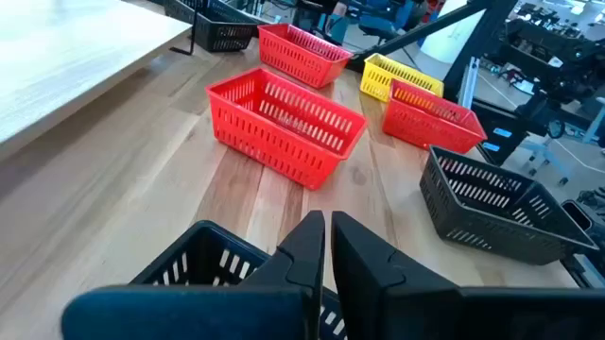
What's the sideways correction so the jaws line up with the red basket at (259, 130) (metres)? A rough figure will do. Digits only. Positive means left.
=> +0.06
What's the sideways correction so the jaws line up with the black basket at (209, 258) (metres)? A rough figure will do. Digits only. Use signs: + is left.
=> +0.07
Please report the up or down distance, in the wrist camera image, between the gripper's pointing line and the black basket at (209, 258). Give it in metres. A rough figure will do. Digits only. Count down as positive.
=> +0.05
If the end effector travels 0.1 m straight along where it's pointed, does it stop short of the black basket at (209, 258)? True or false?
=> False.
